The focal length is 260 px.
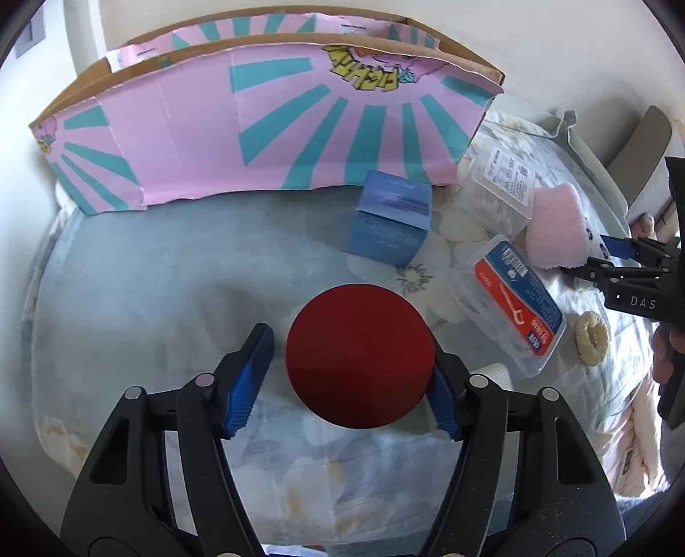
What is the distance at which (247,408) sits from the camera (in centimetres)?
8.2

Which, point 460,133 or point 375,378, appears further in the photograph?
point 460,133

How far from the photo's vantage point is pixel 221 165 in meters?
0.149

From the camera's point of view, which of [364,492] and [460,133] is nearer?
[364,492]

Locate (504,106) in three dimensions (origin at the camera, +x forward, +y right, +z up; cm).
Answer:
(25.5, 22.2, 22.4)

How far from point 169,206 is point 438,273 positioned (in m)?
0.200

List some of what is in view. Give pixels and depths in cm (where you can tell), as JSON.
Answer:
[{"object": "blue carton", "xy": [392, 219], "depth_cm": 13.4}, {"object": "round dark red container", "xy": [360, 356], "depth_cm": 8.6}, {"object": "red label", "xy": [514, 300]}]

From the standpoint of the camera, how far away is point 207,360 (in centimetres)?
13.2

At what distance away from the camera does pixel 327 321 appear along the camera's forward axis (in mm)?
90

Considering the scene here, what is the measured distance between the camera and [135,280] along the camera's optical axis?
0.136m

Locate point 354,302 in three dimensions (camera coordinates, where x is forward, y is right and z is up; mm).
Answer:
(93, 5, -11)

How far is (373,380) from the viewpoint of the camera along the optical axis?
84mm

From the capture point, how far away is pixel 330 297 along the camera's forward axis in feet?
0.305

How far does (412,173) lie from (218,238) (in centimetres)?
14.1

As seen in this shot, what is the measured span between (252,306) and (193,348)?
4.6 cm

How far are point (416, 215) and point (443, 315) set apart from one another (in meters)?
0.064

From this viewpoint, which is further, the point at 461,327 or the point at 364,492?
the point at 461,327

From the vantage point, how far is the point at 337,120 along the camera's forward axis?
0.137 m
